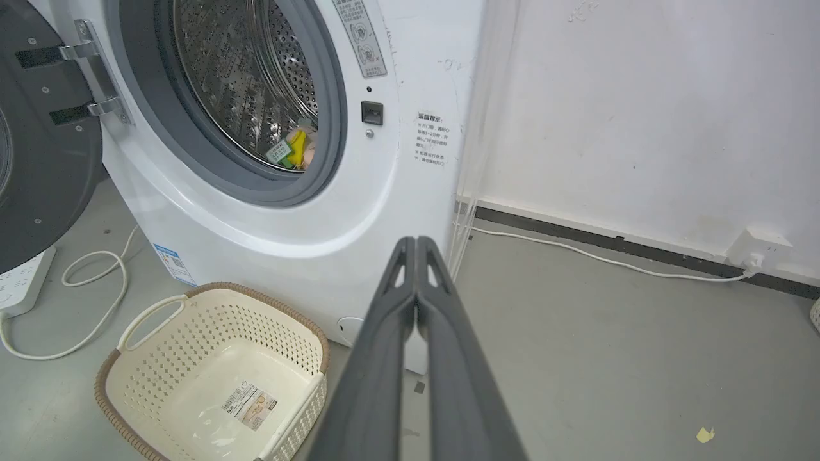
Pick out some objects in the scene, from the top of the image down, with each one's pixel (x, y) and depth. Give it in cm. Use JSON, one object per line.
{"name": "white washing machine", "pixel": [284, 150], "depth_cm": 58.9}
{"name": "beige plastic laundry basket", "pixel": [236, 372], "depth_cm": 58.1}

